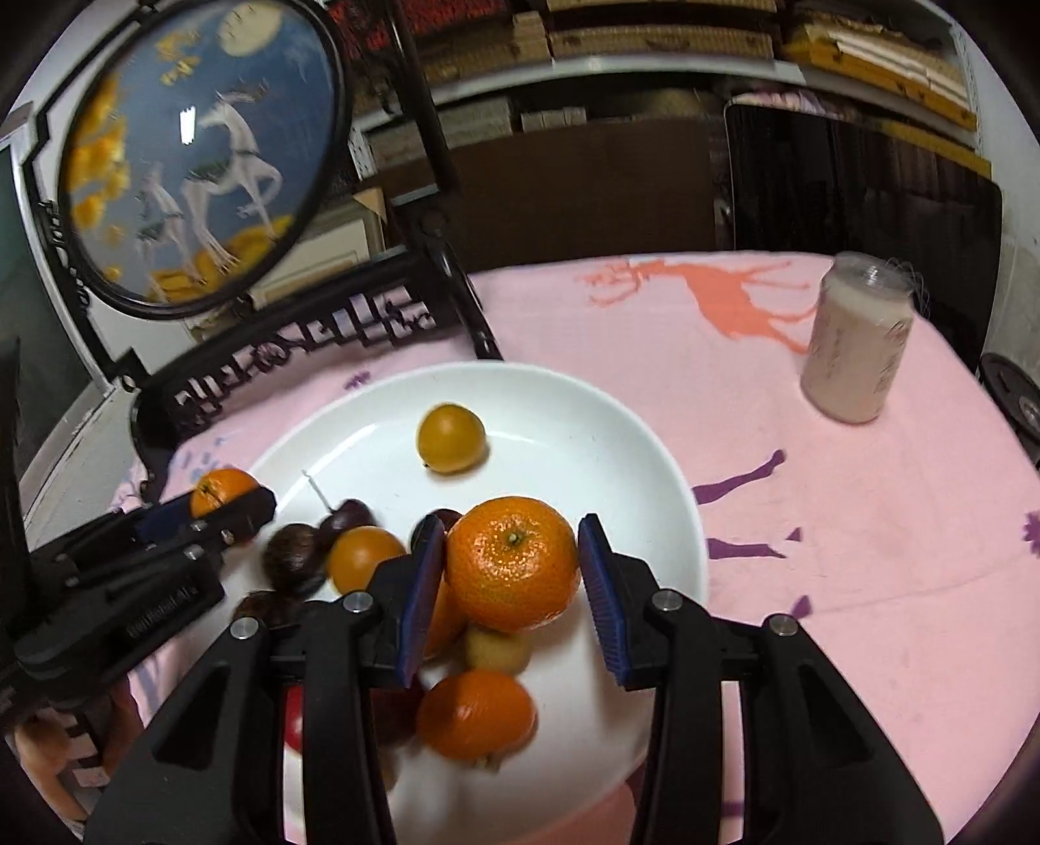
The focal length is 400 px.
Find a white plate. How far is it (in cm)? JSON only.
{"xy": [569, 447], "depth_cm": 20.4}
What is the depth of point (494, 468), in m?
0.22
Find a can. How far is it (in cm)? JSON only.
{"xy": [843, 394], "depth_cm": 17.6}
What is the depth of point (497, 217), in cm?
90.6
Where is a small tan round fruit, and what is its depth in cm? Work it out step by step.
Pixel: (449, 441)
Opposite edges: (417, 449), (483, 427)
Size in the image = √((483 − 417)² + (449 − 427)²) = 70 px
Actual size ≈ 3.7 cm
Distance from the camera = focal length × actual size ÷ size in the image = 400 × 3.7 ÷ 70 = 21.1 cm
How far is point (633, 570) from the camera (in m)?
0.09
